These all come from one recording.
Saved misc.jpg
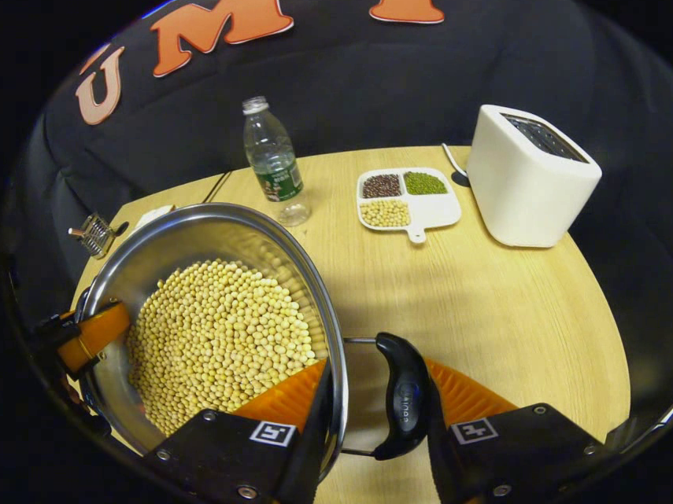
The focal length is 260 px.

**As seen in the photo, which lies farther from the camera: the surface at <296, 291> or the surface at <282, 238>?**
the surface at <296, 291>

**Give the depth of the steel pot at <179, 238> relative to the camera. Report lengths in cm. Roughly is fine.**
21 cm

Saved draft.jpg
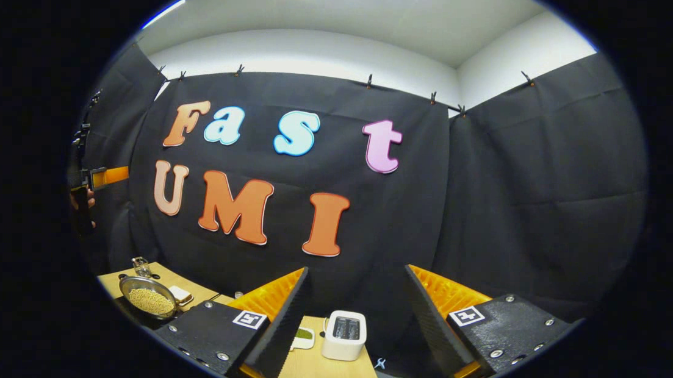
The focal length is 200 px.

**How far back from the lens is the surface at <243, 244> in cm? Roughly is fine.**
75 cm

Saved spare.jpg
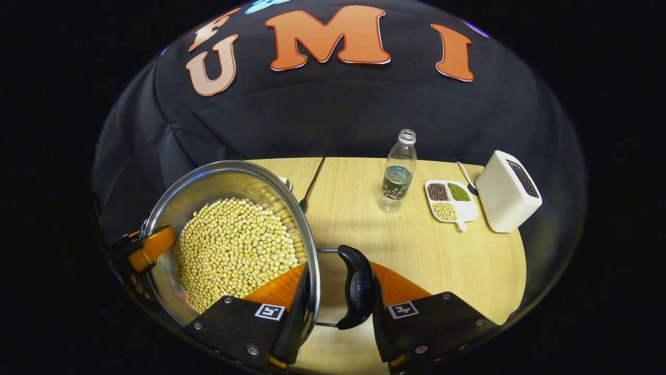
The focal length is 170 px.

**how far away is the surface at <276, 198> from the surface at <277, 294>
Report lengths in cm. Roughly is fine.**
12 cm

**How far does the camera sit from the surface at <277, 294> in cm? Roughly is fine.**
9 cm

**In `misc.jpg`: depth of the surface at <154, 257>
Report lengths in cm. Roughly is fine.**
21 cm

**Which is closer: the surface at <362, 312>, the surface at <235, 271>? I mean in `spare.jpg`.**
the surface at <362, 312>

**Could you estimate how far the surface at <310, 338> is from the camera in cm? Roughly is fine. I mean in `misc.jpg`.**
18 cm

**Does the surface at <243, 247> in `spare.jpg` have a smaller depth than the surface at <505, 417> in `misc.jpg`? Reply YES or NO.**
NO

